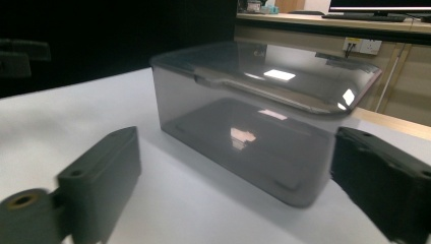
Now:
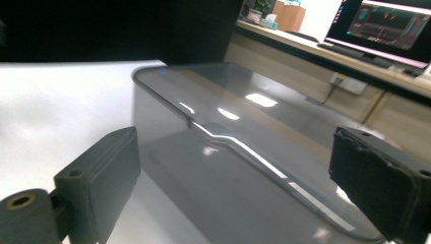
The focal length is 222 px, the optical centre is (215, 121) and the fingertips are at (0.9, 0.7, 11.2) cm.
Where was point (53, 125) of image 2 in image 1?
[97, 120]
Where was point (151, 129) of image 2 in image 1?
[175, 106]
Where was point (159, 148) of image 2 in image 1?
[184, 121]
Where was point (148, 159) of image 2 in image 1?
[177, 130]
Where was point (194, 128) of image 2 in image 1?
[201, 82]
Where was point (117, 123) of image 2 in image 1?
[146, 112]
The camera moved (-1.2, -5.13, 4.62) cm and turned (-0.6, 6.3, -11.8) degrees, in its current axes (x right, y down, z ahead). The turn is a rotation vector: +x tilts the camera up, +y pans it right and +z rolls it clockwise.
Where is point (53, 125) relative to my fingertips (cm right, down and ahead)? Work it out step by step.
Same point in image 1: (97, 120)
Lens distortion: small
Corrected for the turn = (97, 120) rotated by (0.6, -6.3, 11.8) degrees = (67, 89)
Parallax in y = 89 - 125 = -36 px
Pixels from centre = 89 - 121 = -32 px
Depth = (focal length · move down - pixels from centre · move ahead) / parallax = (222 · (-5.13) - (-32) · 4.62) / (-36) = (-1138.86 - (-147.84)) / (-36) = -991.02 / (-36) = 27.5 cm
Right of the camera ≈ -20.3 cm
Down from the camera ≈ 0.5 cm
Offset = (right, down, depth) - fingertips = (-20.3, 0.5, 27.5) - (0.9, 0.7, 11.2) = (-21.2, -0.2, 16.3) cm
Is that point where the fingertips would close? no
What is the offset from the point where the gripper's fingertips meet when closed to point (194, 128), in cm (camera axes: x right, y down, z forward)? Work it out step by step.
Same point in image 1: (201, 82)
Lens distortion: small
Corrected for the turn = (201, 82) rotated by (0.6, -6.3, 11.8) degrees = (185, 75)
Parallax in y = 75 - 128 = -53 px
Pixels from centre = 75 - 121 = -46 px
Depth = (focal length · move down - pixels from centre · move ahead) / parallax = (222 · (-5.13) - (-46) · 4.62) / (-53) = (-1138.86 - (-212.52)) / (-53) = -926.34 / (-53) = 17.5 cm
Right of the camera = (x - centre x) · depth / focal length = (194 - 215) · 17.5 / 222 = -1.7 cm
Down from the camera = (y - centre y) · depth / focal length = (128 - 121) · 17.5 / 222 = 0.6 cm
Offset = (right, down, depth) - fingertips = (-1.7, 0.6, 17.5) - (0.9, 0.7, 11.2) = (-2.6, -0.1, 6.3) cm
Is that point where the fingertips would close? no
